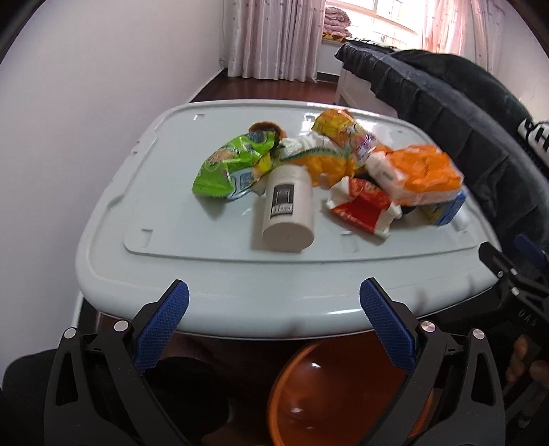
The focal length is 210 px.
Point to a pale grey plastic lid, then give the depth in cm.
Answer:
(111,262), 18.1 cm

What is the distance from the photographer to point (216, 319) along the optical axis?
159 mm

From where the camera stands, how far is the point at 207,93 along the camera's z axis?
1288 mm

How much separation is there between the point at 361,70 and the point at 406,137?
631 mm

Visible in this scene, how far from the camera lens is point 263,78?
1629 millimetres

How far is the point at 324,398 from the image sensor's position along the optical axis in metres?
0.320

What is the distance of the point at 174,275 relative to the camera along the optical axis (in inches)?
7.23

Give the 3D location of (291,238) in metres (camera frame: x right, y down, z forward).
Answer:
(0.015, 0.014, 0.188)

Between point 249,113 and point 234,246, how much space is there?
305mm

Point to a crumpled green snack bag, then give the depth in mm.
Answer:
(232, 165), 217 mm

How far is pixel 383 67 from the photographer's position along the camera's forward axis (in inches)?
22.97

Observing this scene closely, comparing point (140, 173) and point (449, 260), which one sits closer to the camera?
point (449, 260)

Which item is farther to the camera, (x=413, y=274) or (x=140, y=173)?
(x=140, y=173)

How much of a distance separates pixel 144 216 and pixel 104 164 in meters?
0.489

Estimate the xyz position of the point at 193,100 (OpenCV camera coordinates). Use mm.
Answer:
(-507, -766, 1103)

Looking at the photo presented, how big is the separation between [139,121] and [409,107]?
940 millimetres

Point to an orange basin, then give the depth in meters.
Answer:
[343, 393], 0.319 meters

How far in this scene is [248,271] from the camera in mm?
193

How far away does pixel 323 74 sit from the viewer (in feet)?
5.436

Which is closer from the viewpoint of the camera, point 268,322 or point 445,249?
point 268,322

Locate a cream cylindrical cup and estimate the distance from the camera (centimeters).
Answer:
(288, 207), 17.9 centimeters
